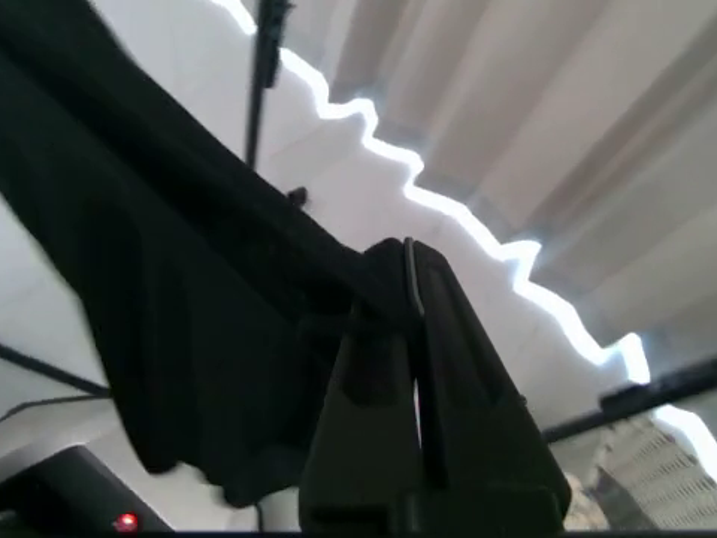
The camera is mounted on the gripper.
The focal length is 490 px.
Answer this for the image: the spot at (578,32) closer to the camera than the spot at (300,62)?
Answer: yes
From this vantage point, how far off is the spot at (560,48) in millimetres?
Answer: 838 millimeters
Which one's further back, the spot at (611,287) or the spot at (650,100)?
Answer: the spot at (611,287)
What's the camera's distance to the spot at (623,484) in millimetres?
Answer: 788 millimeters
distance camera the spot at (616,63)
Use millimetres.
Answer: 788 millimeters
Using depth, how far is the spot at (616,63) from the spot at (300,62) in millimetres?
Answer: 813 millimeters
How distant is the spot at (611,287) from the spot at (578,32) in millimetres?
Answer: 510 millimeters
